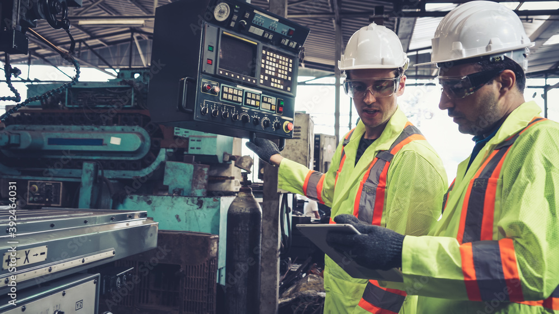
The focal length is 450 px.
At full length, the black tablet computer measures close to 10.0in.
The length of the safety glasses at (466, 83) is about 5.8in.
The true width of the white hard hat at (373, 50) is 7.8in.
